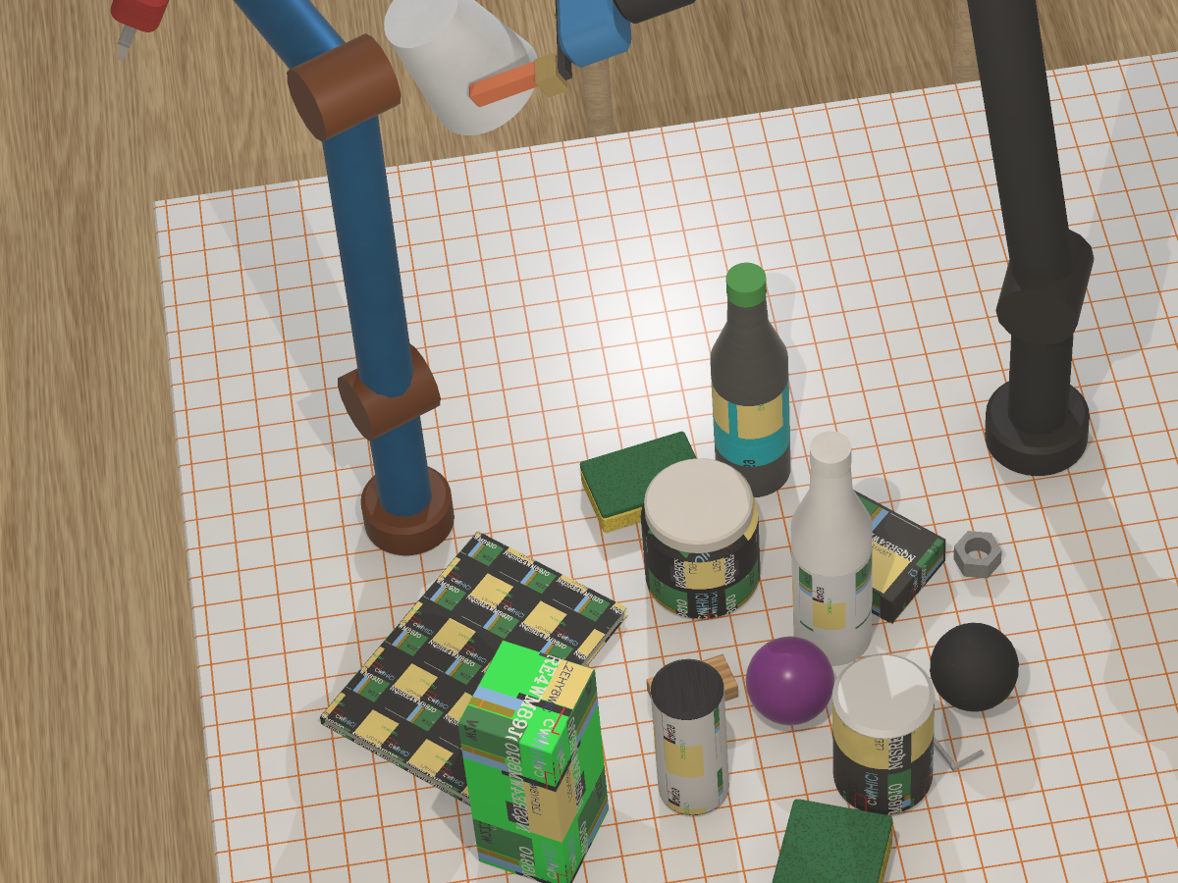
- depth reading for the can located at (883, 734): 2.6 meters
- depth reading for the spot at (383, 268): 2.6 meters
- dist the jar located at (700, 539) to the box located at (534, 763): 0.3 meters
